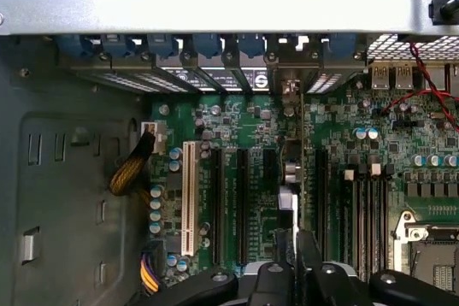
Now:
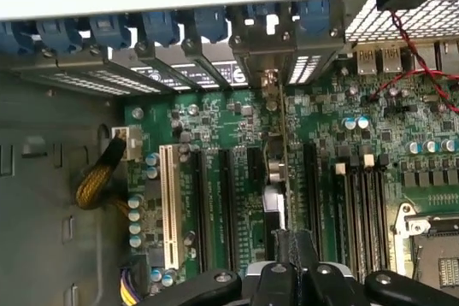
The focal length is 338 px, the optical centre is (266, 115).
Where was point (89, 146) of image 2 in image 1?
[121, 138]
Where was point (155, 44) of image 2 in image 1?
[199, 54]
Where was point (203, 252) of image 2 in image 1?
[216, 242]
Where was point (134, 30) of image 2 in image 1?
[181, 41]
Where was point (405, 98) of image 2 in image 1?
[414, 114]
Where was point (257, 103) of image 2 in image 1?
[276, 108]
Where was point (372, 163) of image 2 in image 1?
[378, 172]
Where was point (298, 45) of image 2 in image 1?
[325, 65]
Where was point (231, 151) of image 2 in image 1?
[248, 151]
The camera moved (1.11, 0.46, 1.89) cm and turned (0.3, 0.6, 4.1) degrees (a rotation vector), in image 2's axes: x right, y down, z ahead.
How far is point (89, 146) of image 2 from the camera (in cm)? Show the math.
Match in image 1: (121, 138)
Lens distortion: small
With the camera's turn undone = (121, 138) rotated by (-0.3, -0.6, -4.1) degrees = (119, 150)
Shift in x = 119 - 89 = 30 px
Pixels from centre = 119 - 266 = -147 px
Depth = (focal length × move right - pixels from centre × move ahead) / shift = (338 × 1.11 - (-147) × 1.89) / 30 = (375.18 - (-277.83)) / 30 = 653.01 / 30 = 21.8 cm
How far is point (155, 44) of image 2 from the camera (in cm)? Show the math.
Match in image 1: (199, 54)
Lens distortion: small
With the camera's turn undone = (199, 54) rotated by (-0.3, -0.6, -4.1) degrees = (191, 61)
Shift in x = 191 - 155 = 36 px
Pixels from centre = 191 - 266 = -75 px
Depth = (focal length × move right - pixels from centre × move ahead) / shift = (338 × 1.11 - (-75) × 1.89) / 36 = (375.18 - (-141.75)) / 36 = 516.93 / 36 = 14.4 cm
